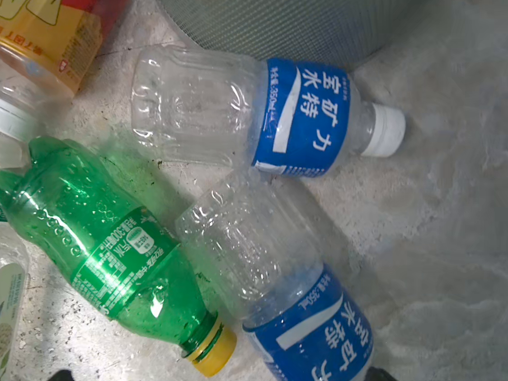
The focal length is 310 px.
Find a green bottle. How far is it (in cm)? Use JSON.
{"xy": [103, 239], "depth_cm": 15.9}
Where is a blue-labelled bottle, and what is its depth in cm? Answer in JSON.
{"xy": [248, 239], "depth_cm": 16.1}
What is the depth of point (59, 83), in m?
0.191
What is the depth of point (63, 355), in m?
0.214
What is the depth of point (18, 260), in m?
0.196
